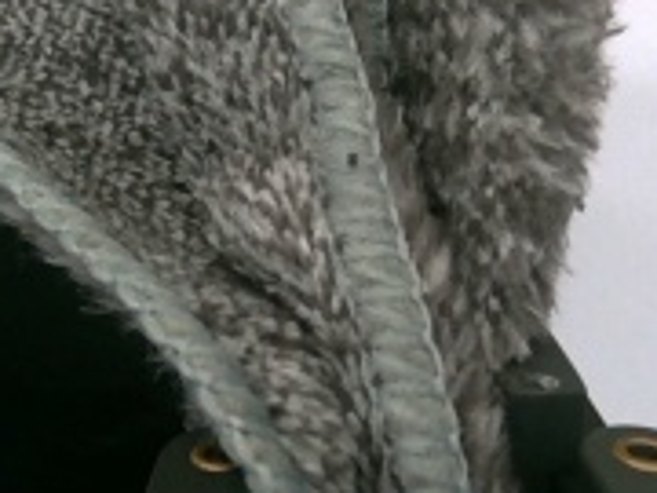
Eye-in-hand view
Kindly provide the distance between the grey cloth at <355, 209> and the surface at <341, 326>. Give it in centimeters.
Around 1.2 cm
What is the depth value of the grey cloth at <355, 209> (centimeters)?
Around 7.9 cm
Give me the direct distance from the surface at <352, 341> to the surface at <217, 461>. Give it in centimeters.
Around 1.8 cm
